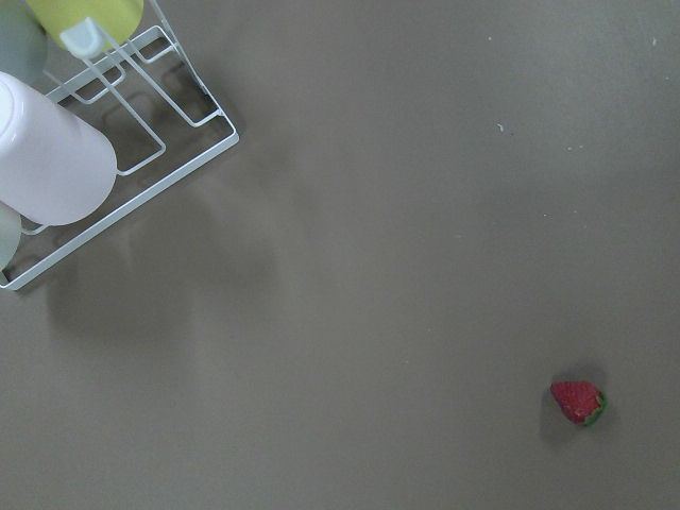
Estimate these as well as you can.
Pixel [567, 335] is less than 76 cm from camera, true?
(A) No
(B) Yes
(B) Yes
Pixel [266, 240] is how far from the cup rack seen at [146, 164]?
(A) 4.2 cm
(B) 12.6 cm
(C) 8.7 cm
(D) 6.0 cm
(B) 12.6 cm
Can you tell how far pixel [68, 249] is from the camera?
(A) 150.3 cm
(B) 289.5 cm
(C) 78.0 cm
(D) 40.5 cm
(D) 40.5 cm
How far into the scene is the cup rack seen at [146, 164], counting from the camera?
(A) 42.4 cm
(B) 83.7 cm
(A) 42.4 cm
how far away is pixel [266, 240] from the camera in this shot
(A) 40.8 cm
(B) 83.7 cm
(A) 40.8 cm
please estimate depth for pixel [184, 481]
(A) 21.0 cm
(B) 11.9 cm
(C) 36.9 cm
(C) 36.9 cm
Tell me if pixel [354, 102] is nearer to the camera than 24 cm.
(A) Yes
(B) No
(B) No
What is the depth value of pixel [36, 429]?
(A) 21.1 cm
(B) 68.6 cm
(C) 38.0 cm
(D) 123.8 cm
(C) 38.0 cm
